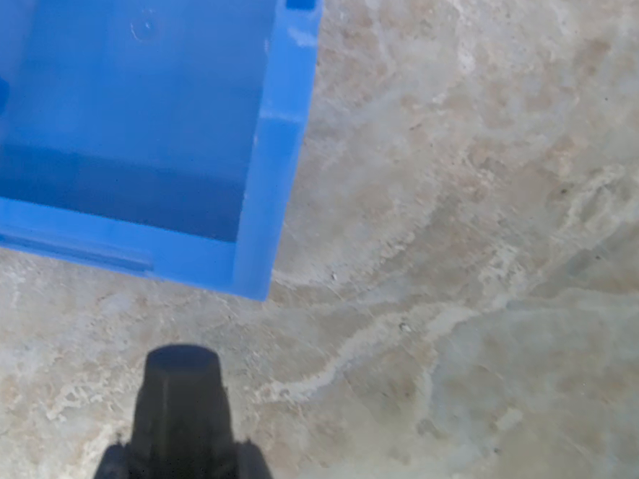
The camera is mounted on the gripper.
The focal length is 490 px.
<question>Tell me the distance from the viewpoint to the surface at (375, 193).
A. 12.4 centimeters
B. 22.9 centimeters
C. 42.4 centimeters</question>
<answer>B</answer>
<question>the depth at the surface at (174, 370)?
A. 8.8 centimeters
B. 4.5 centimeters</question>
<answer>A</answer>
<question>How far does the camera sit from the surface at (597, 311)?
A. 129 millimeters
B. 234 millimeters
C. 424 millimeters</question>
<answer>B</answer>
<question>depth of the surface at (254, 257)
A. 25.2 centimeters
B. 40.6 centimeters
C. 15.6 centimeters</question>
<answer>C</answer>
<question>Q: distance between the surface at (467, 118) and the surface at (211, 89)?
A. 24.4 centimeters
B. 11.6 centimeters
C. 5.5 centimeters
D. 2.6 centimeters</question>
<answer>B</answer>
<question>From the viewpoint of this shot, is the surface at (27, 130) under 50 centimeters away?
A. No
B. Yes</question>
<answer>B</answer>
